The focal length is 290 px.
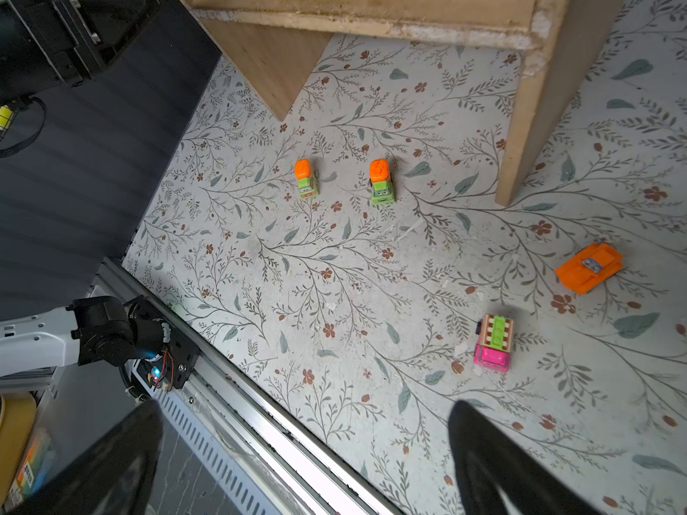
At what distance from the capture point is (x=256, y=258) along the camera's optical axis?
466 mm

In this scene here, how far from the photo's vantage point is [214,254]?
0.501m

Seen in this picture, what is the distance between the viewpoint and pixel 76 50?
189 millimetres

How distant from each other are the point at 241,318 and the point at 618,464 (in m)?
0.432

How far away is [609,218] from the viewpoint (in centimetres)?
32.1

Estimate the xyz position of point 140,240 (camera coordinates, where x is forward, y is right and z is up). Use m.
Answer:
(0.596, -0.458, 0.036)

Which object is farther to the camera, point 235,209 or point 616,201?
point 235,209

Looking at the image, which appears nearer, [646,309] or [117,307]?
[646,309]

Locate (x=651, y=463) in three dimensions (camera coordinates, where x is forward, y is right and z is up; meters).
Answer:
(0.273, 0.244, -0.155)

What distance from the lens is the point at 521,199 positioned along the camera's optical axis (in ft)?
1.156

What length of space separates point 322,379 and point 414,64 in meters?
0.448

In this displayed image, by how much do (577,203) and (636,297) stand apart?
9.5cm

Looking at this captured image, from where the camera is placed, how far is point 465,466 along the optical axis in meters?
0.093

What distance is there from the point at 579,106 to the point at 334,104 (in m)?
0.317

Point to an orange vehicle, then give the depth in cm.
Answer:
(588, 267), 29.5 cm

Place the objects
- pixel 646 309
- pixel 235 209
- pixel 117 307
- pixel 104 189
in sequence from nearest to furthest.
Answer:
pixel 646 309 → pixel 117 307 → pixel 235 209 → pixel 104 189

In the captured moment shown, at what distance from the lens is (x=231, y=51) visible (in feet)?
1.279

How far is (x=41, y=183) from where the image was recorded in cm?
49.6
